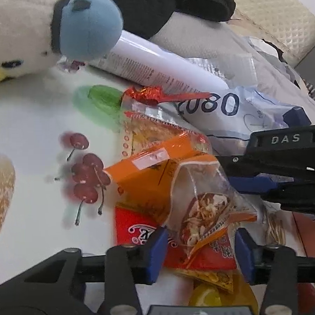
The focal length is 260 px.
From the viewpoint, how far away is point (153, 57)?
0.312 m

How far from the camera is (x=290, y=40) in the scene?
5.195ft

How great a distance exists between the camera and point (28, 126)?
201 millimetres

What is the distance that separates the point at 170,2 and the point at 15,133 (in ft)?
1.372

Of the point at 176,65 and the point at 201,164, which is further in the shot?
the point at 176,65

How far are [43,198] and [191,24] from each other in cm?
44.4

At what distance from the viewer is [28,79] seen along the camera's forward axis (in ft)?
0.788

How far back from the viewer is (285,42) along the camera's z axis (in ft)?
5.245

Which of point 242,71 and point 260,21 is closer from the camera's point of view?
point 242,71

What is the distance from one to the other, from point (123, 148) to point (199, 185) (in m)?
0.095

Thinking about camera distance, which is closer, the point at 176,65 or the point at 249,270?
the point at 249,270

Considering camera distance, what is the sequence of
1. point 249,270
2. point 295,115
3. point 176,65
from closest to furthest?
point 249,270 → point 295,115 → point 176,65

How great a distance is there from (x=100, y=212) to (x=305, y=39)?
199.0cm

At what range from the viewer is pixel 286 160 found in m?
0.153

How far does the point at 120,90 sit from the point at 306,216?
29.1 centimetres

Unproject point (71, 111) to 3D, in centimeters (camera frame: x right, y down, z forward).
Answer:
(-8.4, -4.4, 24.1)

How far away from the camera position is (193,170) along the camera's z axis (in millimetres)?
173

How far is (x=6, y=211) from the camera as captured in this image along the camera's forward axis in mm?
145

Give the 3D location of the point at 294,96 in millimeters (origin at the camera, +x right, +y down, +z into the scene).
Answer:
(382, -181, 664)

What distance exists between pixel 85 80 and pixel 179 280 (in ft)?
0.773

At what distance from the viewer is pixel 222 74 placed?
0.440 metres

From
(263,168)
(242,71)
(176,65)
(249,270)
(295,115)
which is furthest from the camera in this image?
(242,71)

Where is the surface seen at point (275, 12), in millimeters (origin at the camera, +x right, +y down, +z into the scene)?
(757, -1015, 1473)
